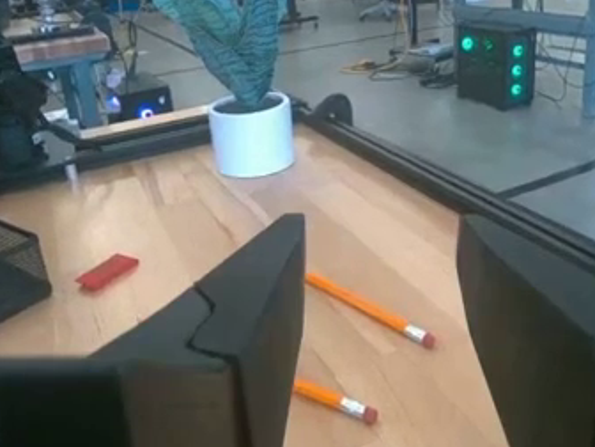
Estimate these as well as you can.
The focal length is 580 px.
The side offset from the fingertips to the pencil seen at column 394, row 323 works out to 3 centimetres to the right.
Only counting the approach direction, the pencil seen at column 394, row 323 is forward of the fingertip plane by 23 centimetres.
